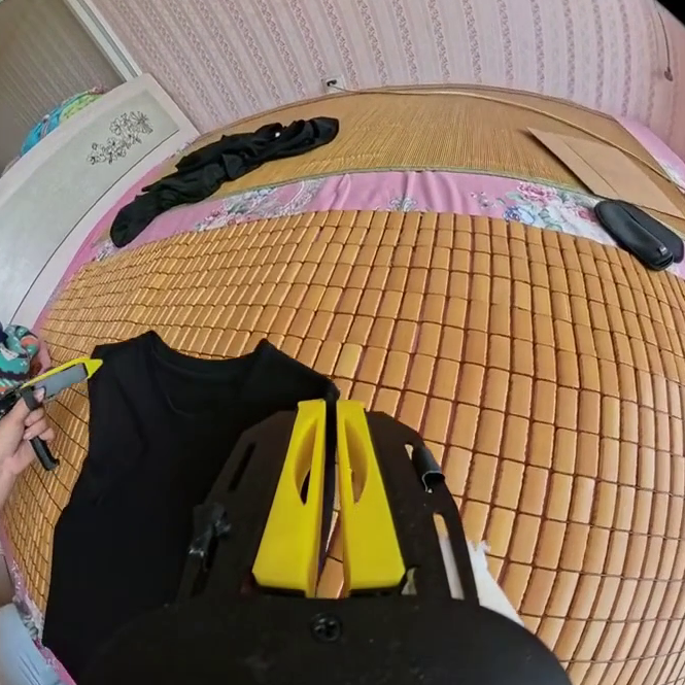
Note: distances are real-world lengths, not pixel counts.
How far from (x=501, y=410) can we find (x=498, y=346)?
0.211 ft

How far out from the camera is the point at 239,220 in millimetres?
532

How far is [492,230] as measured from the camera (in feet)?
1.148

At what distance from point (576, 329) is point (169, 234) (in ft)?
2.591

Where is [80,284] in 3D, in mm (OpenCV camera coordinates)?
(-825, -233, 694)

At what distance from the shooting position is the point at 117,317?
0.474 metres

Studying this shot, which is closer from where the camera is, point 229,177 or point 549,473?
point 549,473

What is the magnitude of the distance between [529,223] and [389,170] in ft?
0.891

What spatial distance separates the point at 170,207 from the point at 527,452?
3.155 ft

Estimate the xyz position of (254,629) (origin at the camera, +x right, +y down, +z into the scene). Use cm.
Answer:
(-1.5, 5.0, 3.3)

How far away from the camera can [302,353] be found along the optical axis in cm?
30.5

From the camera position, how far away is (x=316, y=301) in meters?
0.344

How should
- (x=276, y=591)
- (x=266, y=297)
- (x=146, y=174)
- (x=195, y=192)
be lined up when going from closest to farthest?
(x=276, y=591), (x=266, y=297), (x=195, y=192), (x=146, y=174)

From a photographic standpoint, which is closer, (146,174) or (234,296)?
(234,296)

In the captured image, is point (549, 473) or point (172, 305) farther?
point (172, 305)

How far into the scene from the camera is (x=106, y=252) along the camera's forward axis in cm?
74.6

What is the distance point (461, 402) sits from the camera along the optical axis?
23.8 cm

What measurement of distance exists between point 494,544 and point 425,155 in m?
0.634

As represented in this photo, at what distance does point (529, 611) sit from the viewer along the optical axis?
12.7cm

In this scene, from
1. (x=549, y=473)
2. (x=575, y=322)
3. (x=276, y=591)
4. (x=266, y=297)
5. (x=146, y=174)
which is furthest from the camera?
(x=146, y=174)

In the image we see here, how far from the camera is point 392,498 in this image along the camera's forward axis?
6.9 cm

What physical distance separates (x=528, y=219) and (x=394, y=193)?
8.33 inches

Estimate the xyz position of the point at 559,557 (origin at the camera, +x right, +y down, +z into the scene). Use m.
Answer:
(0.177, 0.155, 0.145)
